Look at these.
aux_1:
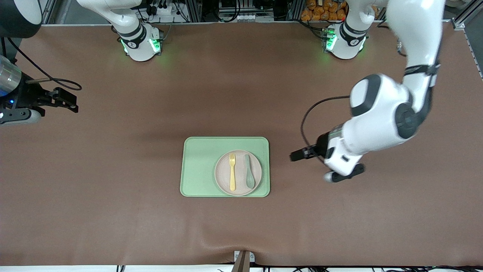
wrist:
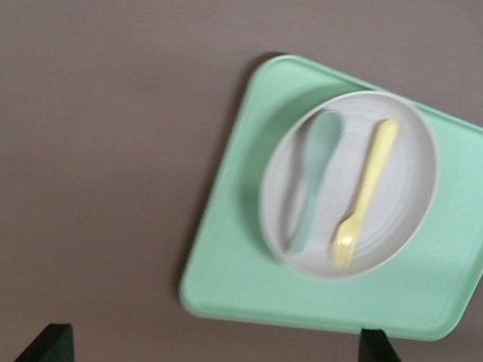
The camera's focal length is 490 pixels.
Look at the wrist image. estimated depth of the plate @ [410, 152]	19 inches
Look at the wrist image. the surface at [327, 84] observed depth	18 inches
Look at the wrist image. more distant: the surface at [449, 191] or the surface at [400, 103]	the surface at [449, 191]
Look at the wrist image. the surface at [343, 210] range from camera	19 inches
